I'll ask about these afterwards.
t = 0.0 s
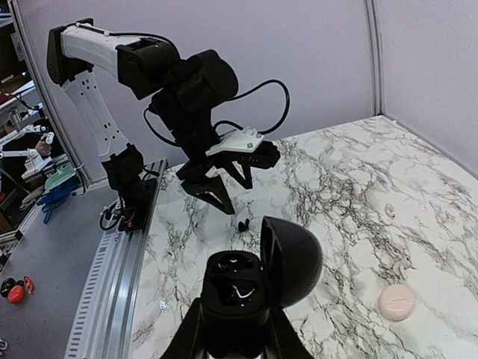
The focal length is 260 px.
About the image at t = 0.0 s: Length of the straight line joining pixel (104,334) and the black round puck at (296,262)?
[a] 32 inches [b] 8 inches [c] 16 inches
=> c
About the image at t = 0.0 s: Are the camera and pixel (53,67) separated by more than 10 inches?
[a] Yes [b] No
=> a
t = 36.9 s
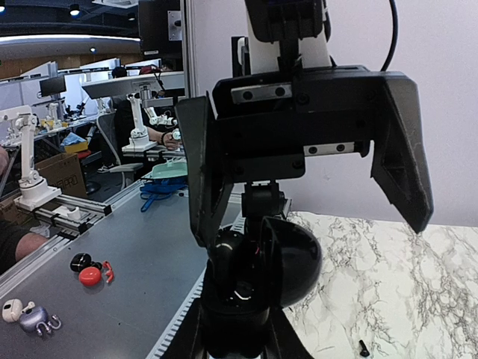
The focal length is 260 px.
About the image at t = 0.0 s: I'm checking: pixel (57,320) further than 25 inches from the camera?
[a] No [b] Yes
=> a
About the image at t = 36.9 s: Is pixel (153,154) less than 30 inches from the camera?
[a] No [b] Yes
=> a
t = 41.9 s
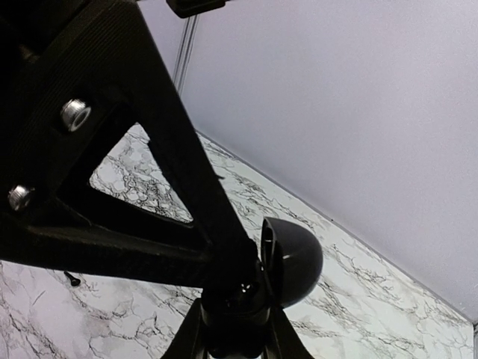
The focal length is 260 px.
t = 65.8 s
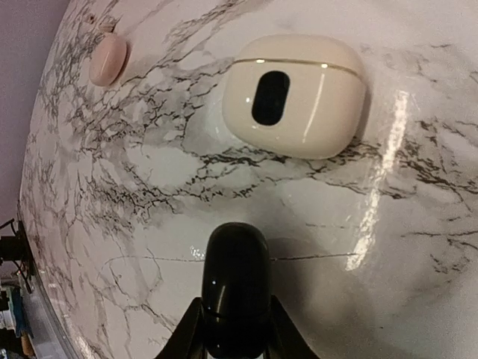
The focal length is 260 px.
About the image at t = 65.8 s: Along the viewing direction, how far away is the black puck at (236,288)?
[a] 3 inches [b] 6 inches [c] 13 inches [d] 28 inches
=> a
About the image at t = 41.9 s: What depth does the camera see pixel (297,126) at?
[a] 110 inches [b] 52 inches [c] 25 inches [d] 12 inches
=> c
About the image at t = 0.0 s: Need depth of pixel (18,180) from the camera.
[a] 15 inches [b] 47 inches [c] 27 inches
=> b
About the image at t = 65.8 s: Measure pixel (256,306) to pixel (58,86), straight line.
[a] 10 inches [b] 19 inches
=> b
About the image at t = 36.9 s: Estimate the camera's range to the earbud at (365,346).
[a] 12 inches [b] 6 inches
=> a
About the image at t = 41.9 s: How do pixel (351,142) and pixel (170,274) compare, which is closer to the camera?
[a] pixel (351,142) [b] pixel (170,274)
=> b
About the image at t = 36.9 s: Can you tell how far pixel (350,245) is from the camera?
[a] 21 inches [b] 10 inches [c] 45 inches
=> a
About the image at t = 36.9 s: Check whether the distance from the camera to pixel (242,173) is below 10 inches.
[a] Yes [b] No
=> a
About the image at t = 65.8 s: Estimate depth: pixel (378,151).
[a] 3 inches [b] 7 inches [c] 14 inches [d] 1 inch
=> a
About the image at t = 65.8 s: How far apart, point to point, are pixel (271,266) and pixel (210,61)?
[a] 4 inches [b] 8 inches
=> a
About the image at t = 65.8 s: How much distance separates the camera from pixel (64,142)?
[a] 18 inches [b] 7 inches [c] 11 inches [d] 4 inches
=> c
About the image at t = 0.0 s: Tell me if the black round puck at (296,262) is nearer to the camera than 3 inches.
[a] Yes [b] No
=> a
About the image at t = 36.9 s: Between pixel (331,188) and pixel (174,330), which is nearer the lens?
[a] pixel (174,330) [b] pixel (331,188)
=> a
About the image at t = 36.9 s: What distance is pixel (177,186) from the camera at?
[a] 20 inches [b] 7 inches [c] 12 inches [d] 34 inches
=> d
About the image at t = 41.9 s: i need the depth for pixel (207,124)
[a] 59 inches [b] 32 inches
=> b
